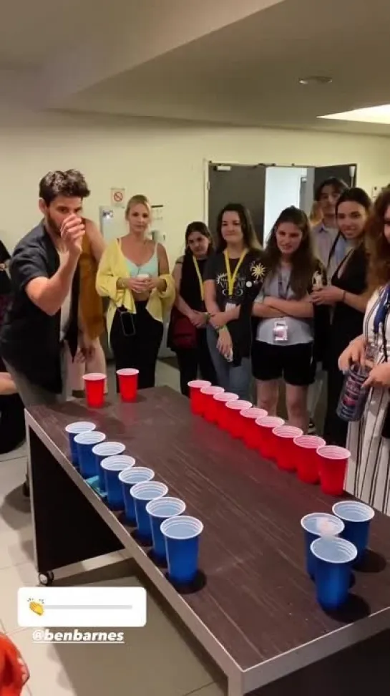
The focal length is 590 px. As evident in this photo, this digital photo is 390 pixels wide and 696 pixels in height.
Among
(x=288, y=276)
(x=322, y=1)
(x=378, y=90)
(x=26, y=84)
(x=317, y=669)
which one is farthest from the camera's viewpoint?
(x=26, y=84)

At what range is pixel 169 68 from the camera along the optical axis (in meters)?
3.04

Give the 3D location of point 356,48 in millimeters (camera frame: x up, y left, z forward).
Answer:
(1361, -735, 2666)

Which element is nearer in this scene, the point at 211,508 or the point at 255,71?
the point at 211,508

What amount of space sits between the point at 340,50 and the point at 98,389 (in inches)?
76.4

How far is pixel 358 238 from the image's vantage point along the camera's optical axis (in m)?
2.84

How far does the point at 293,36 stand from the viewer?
2482 millimetres

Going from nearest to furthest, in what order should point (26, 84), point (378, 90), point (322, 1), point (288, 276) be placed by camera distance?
point (322, 1), point (288, 276), point (378, 90), point (26, 84)

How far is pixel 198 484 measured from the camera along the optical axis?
1476 millimetres

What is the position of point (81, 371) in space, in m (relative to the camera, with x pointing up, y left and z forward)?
(-0.12, 0.61, 3.14)

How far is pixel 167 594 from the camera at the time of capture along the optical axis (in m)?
1.12

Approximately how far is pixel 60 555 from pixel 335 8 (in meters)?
2.25

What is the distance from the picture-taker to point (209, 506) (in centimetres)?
137

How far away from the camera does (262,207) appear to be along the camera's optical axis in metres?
5.95

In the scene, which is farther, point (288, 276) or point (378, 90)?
point (378, 90)

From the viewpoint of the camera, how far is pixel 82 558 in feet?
7.50

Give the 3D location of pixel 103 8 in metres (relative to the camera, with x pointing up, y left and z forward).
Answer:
(1.70, 0.46, 2.95)

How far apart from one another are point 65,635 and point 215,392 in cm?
95

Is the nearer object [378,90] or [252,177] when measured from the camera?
[378,90]

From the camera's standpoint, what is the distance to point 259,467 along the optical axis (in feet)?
5.13

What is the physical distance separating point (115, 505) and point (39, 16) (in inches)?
110

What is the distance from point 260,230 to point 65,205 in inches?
164

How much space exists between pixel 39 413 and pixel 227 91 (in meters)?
2.62
